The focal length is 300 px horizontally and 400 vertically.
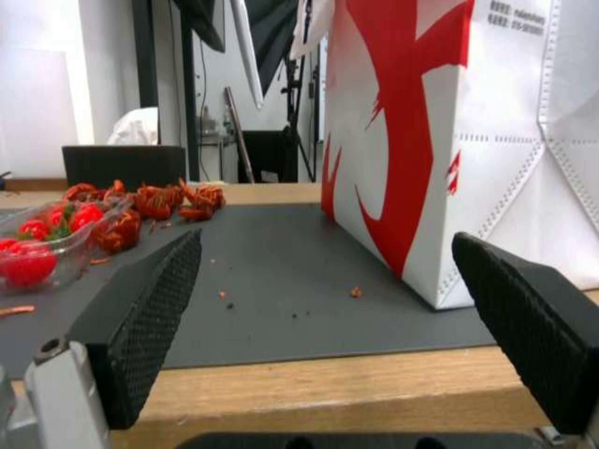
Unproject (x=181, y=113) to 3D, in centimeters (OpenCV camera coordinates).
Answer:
(-45.0, -32.1, 115.6)

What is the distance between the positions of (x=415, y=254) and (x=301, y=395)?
0.419 feet

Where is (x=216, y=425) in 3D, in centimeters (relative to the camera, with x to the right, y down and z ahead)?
(-4.0, 7.3, 14.5)

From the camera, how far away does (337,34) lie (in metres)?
0.34

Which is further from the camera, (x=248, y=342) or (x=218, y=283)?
(x=218, y=283)

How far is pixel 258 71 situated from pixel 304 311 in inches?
44.74

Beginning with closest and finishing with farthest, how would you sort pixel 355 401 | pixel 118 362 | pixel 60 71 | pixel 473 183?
1. pixel 118 362
2. pixel 355 401
3. pixel 473 183
4. pixel 60 71

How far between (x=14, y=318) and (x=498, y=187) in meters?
0.36

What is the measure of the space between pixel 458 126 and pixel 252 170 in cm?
248.8

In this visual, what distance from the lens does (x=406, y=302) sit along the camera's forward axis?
229 millimetres

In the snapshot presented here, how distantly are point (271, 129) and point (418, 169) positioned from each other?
249.7cm

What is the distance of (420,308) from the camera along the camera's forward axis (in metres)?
0.22

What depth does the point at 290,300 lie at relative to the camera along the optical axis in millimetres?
239

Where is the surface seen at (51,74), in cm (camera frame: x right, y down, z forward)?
(-54.0, -24.7, 65.7)

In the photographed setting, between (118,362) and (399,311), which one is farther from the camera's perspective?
(399,311)

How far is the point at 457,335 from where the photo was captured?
0.19 m

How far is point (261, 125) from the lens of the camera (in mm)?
2624

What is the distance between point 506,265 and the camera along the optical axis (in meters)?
0.09

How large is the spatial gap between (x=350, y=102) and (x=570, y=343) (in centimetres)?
27.1

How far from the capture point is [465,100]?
0.19 m

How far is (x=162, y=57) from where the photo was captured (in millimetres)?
968

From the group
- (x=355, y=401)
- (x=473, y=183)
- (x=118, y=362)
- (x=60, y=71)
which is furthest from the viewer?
(x=60, y=71)

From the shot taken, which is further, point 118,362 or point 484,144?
point 484,144
